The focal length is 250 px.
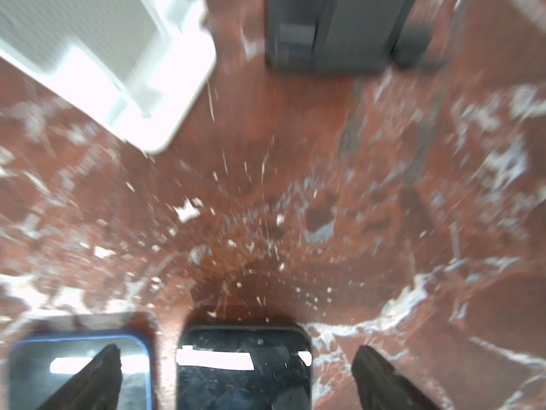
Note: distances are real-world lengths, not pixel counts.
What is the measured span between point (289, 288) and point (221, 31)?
13.9 centimetres

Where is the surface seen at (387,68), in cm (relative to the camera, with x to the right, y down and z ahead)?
(6.4, -7.3, 16.1)

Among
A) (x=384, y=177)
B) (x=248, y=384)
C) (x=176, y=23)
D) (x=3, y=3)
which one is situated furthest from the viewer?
(x=384, y=177)

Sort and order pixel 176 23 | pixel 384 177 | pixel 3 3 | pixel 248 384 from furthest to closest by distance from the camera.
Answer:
pixel 384 177 > pixel 248 384 > pixel 176 23 > pixel 3 3

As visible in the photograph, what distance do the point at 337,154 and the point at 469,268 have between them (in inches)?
3.97

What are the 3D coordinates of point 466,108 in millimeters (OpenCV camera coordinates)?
(112, -53, 170)

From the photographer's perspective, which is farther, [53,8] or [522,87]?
[522,87]

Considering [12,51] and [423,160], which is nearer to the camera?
[12,51]

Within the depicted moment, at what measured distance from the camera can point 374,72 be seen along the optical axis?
0.151 m

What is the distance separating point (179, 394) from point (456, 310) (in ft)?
0.539

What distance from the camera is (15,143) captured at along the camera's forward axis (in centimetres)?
11.8

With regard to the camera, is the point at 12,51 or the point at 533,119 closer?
the point at 12,51

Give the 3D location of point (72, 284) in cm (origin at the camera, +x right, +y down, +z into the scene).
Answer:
(-10.9, 4.0, 12.2)

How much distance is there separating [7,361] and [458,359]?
251mm

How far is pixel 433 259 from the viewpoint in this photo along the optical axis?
16.3 centimetres

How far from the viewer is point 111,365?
0.254 feet

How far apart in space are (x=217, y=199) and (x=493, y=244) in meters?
0.165

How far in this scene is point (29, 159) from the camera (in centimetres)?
11.9

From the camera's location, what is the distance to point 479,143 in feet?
0.562

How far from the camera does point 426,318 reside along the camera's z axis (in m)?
0.161

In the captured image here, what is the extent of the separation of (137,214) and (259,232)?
68mm

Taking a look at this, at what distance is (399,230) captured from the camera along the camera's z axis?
160mm

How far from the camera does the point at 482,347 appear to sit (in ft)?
0.551
